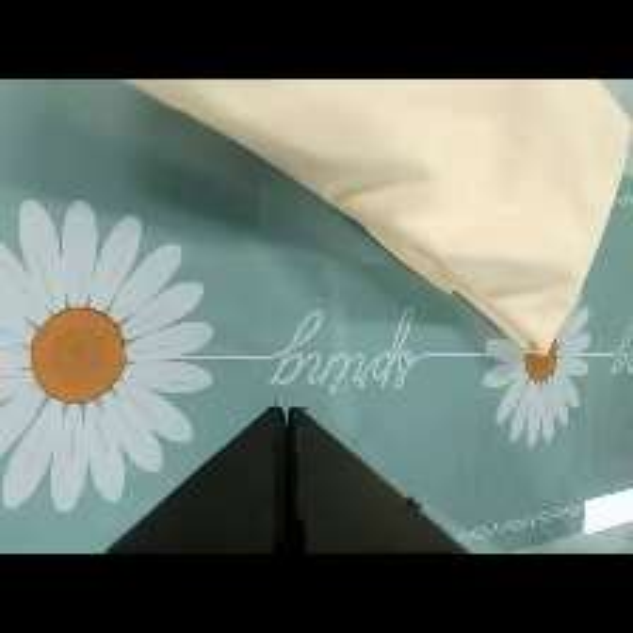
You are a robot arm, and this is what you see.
Can you tell how far the spot at pixel <346, 416> is from the camera? -> roughly 35.3 centimetres
For this image, is the camera closer to the spot at pixel <289, 306> or not, when compared with the spot at pixel <625, 286>? True or false? -> true
Could you work out the distance between the spot at pixel <495, 329> and the spot at pixel <346, 416>? -> roughly 13.0 centimetres
What is the depth value of the spot at pixel <495, 329>? -> roughly 42.4 centimetres
